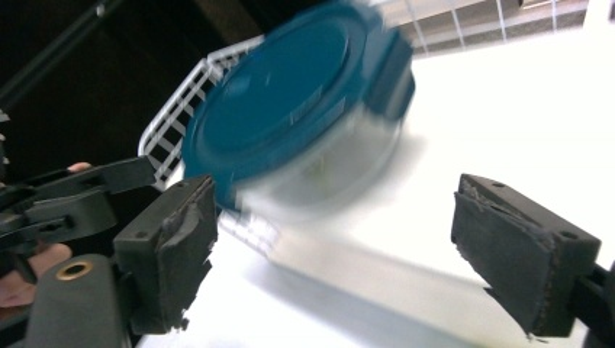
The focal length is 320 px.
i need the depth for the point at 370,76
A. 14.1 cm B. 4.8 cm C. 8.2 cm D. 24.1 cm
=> A
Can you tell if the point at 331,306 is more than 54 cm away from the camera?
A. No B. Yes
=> A
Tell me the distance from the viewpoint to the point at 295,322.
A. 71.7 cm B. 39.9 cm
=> B
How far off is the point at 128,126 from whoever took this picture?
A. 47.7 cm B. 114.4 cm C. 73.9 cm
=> B
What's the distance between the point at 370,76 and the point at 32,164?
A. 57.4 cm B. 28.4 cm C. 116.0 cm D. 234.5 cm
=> C
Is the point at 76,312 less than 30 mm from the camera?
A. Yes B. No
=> B
